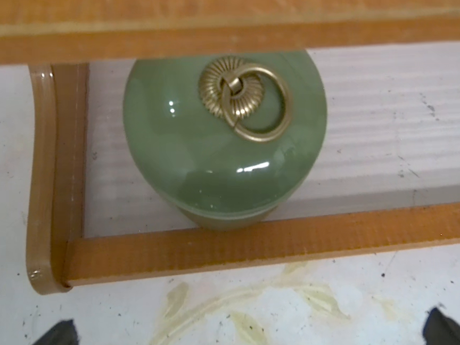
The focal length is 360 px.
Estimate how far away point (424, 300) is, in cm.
20.6
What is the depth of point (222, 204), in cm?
12.1
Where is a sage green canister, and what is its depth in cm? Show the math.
Position in the image: (224, 118)
Endpoints: (128, 147), (324, 136)
Apparent size = √((324 - 128)² + (147 - 136)²) = 196 px
Actual size ≈ 6.8 cm
Distance from the camera = focal length · actual size / apparent size = 360 · 6.8 / 196 = 12.5 cm
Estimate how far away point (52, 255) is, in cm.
16.3
